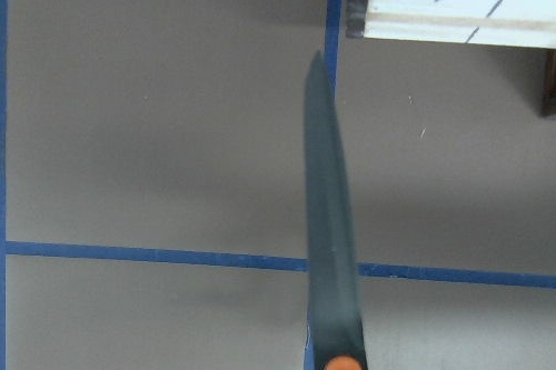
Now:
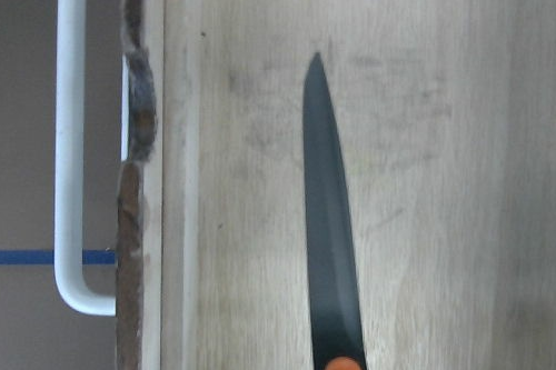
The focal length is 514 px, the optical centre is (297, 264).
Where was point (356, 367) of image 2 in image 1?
moved
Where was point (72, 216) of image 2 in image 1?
out of view
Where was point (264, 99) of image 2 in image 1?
out of view
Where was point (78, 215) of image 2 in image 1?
out of view
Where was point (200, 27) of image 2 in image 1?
out of view
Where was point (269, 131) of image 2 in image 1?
out of view
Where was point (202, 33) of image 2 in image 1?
out of view
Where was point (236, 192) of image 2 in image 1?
out of view
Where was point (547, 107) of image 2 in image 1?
out of view
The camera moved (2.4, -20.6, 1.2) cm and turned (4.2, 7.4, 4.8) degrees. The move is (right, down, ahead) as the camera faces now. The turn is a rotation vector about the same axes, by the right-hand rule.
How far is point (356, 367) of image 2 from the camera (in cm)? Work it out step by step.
Match in image 1: it moved, so can't triangulate
Depth ≈ 13.8 cm
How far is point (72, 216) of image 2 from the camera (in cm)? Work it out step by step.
Match in image 1: out of view, so can't triangulate
Depth ≈ 22.6 cm
